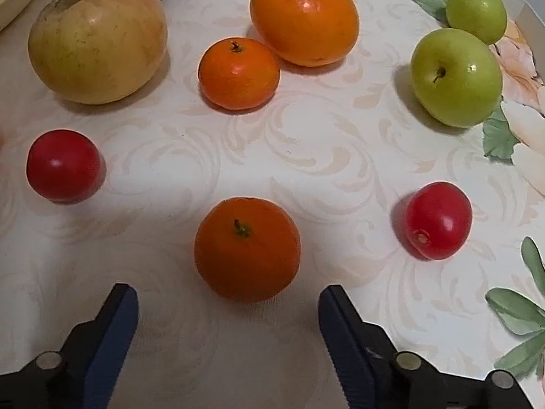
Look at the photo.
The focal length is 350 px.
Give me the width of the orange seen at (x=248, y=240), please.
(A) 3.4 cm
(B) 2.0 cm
A
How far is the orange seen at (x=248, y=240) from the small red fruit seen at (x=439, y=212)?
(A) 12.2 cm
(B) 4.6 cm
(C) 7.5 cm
C
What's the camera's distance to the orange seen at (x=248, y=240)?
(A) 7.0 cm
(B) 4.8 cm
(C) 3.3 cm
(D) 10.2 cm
D
